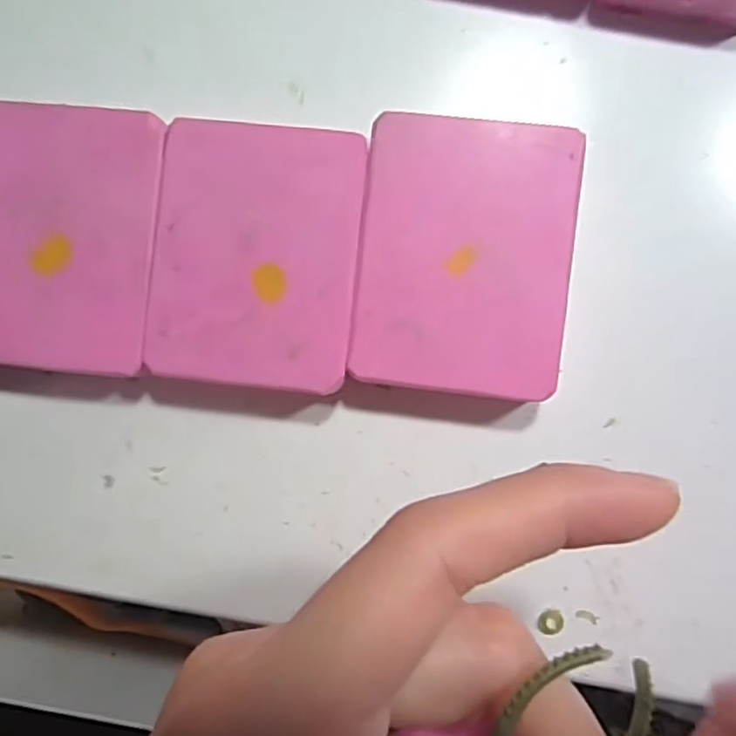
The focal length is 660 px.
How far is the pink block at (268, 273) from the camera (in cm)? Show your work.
Endpoints: (268, 125), (241, 385)
Real span ≈ 7.0 cm
Span in pixels = √((268 - 241)² + (385 - 125)²) = 261 px
Depth = focal length · real span / span in pixels = 660 · 7.0 / 261 = 17.7 cm
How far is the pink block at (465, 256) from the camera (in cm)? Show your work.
Endpoints: (481, 119), (450, 392)
Real span ≈ 7.2 cm
Span in pixels = √((481 - 450)² + (392 - 119)²) = 275 px
Depth = focal length · real span / span in pixels = 660 · 7.2 / 275 = 17.3 cm
